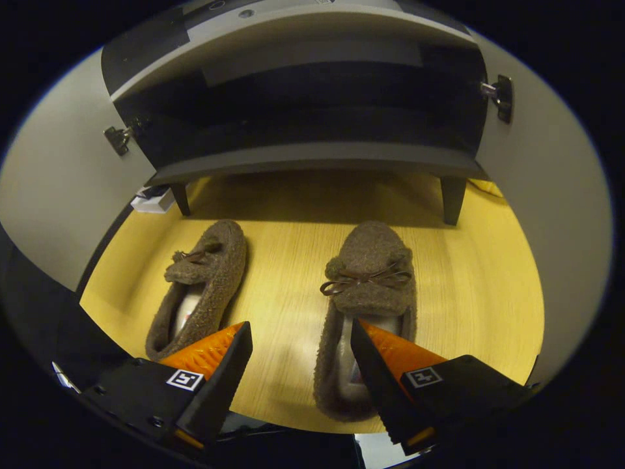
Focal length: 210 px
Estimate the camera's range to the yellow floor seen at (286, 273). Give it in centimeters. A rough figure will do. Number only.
25
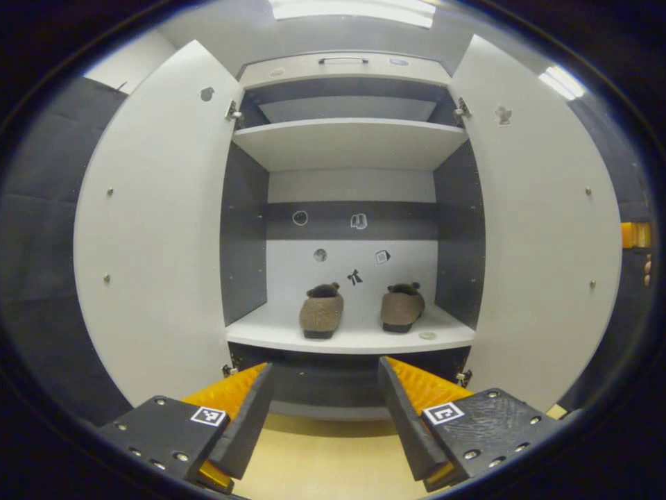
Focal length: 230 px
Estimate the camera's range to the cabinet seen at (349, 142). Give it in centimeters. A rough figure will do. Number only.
46
